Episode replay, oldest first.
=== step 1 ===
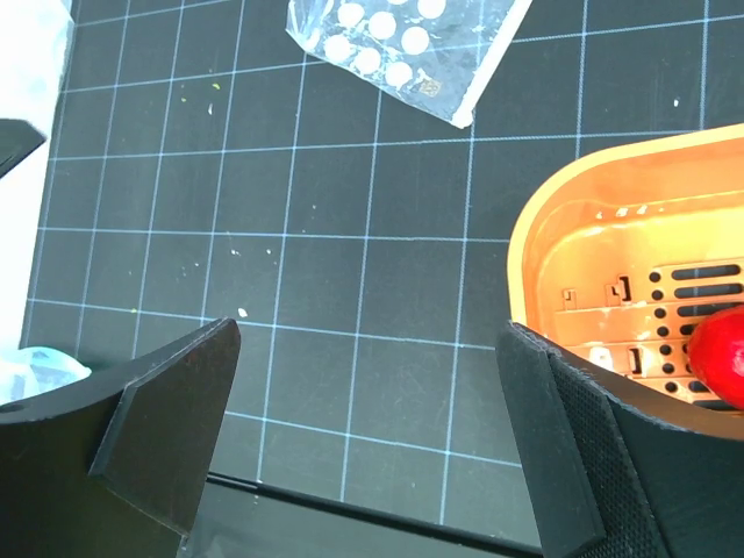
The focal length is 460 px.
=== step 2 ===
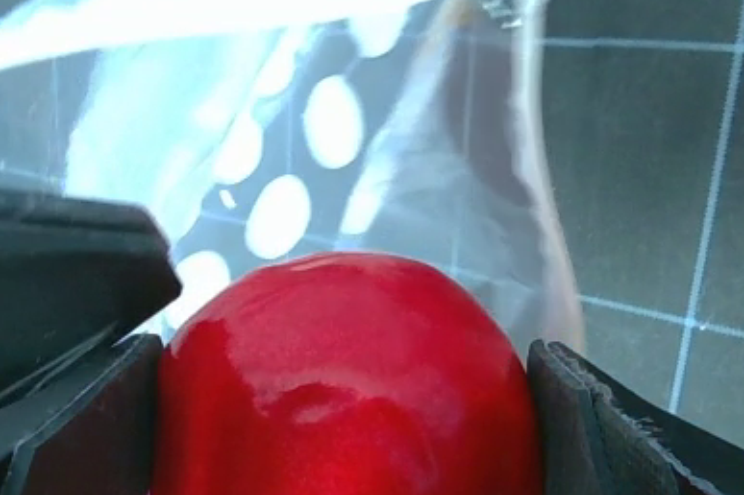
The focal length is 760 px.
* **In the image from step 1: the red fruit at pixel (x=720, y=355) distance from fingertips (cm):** 30.7
